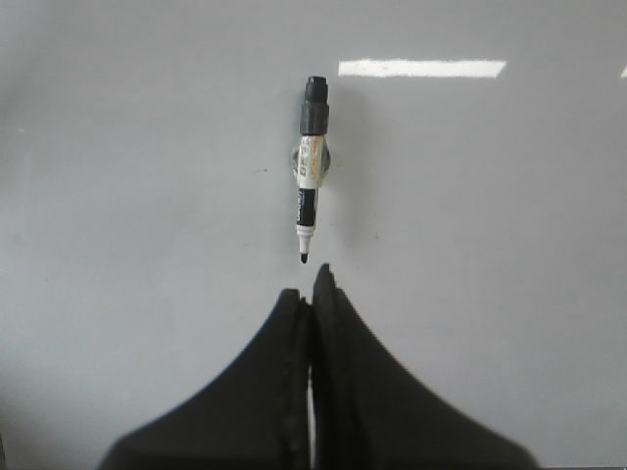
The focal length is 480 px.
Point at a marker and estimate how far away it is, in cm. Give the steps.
Position in the image: (312, 161)
Edge pixels: (311, 76), (311, 236)
Span in the image = 236 - 76 = 160 px
Physical span ~ 11.4 cm
Depth = focal length * physical span / span in the image = 480 * 11.4 / 160 = 34.2 cm
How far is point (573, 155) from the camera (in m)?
0.370
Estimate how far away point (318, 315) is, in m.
0.113
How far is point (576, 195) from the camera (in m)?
0.377
